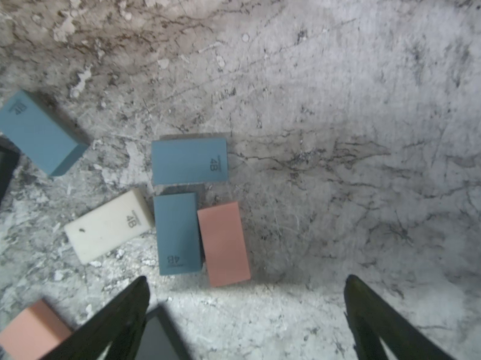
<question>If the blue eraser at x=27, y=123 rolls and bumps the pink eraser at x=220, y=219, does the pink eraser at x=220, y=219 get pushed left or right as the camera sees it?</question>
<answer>right</answer>
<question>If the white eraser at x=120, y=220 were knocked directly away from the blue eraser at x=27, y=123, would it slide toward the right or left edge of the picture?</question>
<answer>right</answer>
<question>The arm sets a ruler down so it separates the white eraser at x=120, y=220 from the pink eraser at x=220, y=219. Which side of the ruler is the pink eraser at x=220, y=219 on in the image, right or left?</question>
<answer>right</answer>
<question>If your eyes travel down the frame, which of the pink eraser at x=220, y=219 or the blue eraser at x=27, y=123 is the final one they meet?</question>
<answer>the pink eraser</answer>
